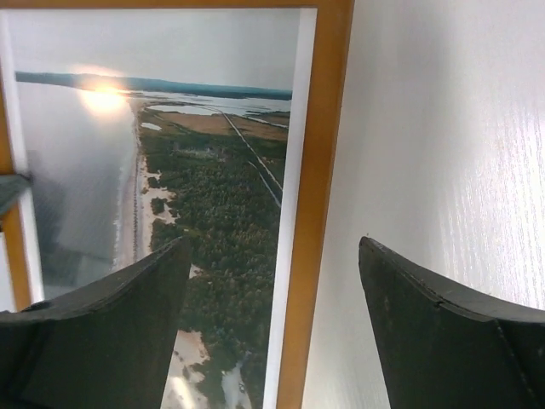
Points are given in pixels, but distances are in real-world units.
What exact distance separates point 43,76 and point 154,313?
29.1 centimetres

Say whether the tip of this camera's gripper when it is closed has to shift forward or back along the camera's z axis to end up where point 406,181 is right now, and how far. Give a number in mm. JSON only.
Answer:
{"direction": "forward", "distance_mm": 64}

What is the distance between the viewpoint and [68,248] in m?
0.331

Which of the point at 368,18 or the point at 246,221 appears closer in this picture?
the point at 368,18

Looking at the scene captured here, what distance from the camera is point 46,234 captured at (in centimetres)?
33.5

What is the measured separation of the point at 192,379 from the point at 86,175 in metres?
0.222

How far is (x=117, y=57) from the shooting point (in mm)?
267

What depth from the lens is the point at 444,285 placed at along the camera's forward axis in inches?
3.51

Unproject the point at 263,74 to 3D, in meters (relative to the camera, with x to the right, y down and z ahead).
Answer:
(-0.009, -0.094, 0.237)

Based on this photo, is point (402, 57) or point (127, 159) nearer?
point (402, 57)

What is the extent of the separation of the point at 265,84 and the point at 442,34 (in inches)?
4.53

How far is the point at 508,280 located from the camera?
0.196 m

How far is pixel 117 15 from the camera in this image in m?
0.258

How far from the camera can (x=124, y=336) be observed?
0.281 ft

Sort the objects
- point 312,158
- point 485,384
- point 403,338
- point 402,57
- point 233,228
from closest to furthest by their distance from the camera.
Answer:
1. point 485,384
2. point 403,338
3. point 402,57
4. point 312,158
5. point 233,228

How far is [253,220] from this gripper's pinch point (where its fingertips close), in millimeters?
119

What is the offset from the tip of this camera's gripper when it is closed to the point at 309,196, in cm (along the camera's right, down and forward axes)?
(2.5, -2.4, 9.5)

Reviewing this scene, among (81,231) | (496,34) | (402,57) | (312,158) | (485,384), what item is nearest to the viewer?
(485,384)

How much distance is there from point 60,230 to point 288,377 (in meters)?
0.262

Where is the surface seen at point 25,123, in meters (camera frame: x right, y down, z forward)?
(-0.236, -0.078, 0.310)

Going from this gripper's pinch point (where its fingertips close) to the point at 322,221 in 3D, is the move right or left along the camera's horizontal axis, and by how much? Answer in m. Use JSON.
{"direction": "right", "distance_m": 0.035}

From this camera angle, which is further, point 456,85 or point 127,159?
point 127,159

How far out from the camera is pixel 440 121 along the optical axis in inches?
7.74

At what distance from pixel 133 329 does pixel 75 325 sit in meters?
0.028

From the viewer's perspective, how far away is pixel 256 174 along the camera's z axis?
0.258 meters

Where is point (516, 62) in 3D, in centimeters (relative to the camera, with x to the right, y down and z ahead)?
(12.5, -7.5, 17.2)

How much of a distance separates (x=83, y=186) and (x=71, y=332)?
0.287 metres
